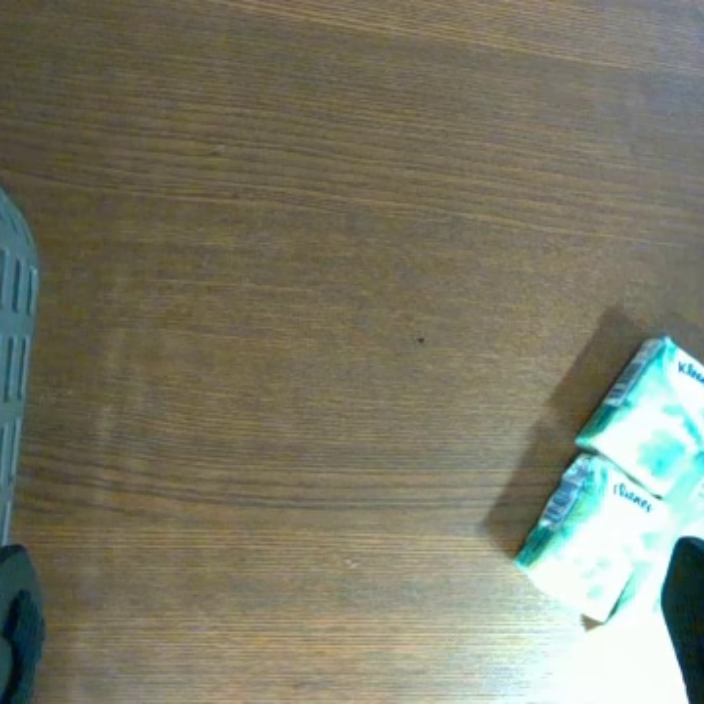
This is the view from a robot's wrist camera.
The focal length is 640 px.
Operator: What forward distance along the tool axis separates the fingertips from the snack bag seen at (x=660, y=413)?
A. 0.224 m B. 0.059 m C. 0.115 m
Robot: A
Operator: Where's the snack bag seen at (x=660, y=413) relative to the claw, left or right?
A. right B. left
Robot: A
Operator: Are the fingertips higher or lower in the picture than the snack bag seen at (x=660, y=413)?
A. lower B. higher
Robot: A
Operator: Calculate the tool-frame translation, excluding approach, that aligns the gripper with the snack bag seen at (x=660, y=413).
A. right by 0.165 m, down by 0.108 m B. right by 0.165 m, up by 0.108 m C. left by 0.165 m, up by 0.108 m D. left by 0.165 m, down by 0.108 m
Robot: A
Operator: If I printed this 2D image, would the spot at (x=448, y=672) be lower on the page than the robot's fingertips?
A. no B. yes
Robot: B
